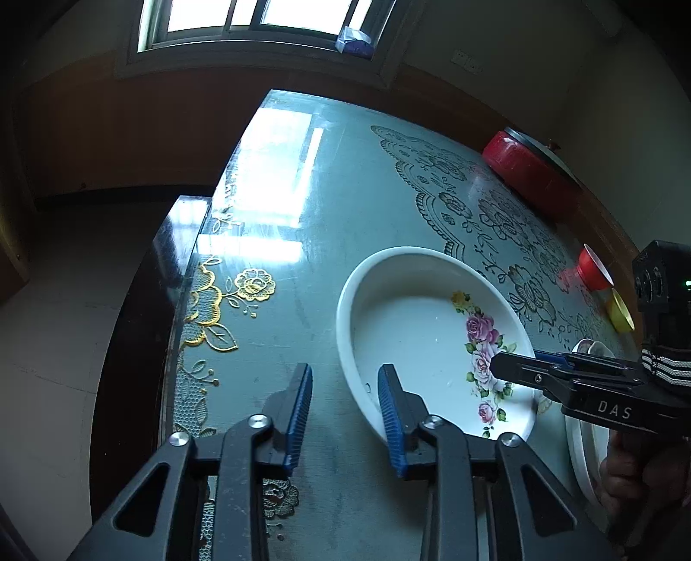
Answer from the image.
Input: What's the distance to pixel (340, 83) from the camera position, in centimeters?
Output: I'd say 91.6 cm.
Input: what is distance of pixel (264, 149) to the camera
(Unit: centimeters)
Output: Roughly 28.1 cm from the viewpoint.
Input: closest to cam between pixel (175, 119) and pixel (368, 297)?
Output: It looks like pixel (368, 297) is nearer.
